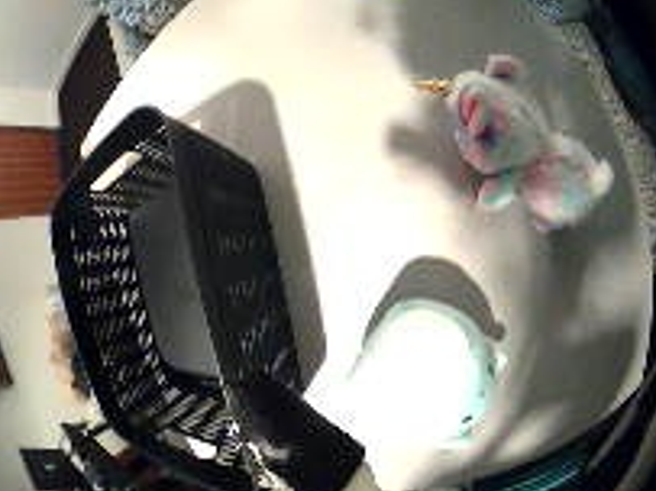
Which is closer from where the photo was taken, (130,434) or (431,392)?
(431,392)

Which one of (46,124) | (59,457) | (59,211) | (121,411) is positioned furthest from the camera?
(46,124)

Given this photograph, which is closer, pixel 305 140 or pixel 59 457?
pixel 305 140

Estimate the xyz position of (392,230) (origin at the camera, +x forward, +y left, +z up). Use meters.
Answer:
(0.233, -0.060, 0.014)

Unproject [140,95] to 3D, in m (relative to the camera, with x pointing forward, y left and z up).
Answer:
(0.293, 0.288, 0.271)

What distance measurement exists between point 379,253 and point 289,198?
0.347ft

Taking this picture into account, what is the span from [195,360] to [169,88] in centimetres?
42.2

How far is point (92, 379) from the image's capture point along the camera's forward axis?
0.647 feet

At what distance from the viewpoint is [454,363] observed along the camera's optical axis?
0.506 ft

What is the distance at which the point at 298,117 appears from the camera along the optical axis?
0.24m

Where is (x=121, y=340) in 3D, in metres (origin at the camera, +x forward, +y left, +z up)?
(0.265, 0.312, -0.147)

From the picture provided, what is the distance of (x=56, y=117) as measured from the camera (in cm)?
160.5

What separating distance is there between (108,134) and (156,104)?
7.92 inches

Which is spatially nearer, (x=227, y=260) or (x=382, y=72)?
(x=227, y=260)

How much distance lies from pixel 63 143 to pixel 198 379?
3486mm

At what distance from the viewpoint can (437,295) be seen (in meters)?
0.23

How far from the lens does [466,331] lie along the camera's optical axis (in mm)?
167

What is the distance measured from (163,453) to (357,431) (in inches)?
9.53

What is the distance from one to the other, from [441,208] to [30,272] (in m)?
2.82

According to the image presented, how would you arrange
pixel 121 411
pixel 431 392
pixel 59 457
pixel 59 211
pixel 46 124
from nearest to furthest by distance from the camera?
pixel 431 392 → pixel 59 211 → pixel 121 411 → pixel 59 457 → pixel 46 124

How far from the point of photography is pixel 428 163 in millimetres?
220

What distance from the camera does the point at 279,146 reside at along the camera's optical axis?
25.2 centimetres

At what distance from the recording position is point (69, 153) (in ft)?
5.25
